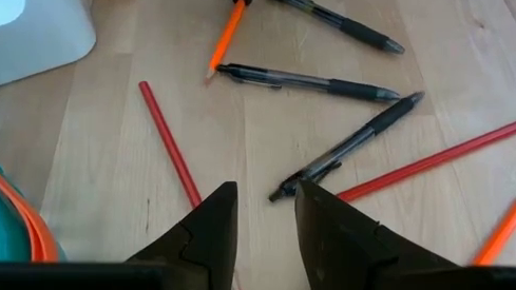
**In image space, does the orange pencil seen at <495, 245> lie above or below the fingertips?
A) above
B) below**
B)

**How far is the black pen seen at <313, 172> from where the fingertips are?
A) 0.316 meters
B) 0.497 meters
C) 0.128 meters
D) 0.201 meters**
C)

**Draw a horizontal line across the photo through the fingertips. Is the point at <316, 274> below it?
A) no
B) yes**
B)

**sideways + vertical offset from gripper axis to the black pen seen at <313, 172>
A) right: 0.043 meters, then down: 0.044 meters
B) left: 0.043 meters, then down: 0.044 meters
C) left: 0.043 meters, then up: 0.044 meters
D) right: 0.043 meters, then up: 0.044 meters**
A)

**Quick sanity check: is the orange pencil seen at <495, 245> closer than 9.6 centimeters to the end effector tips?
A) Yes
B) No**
B)

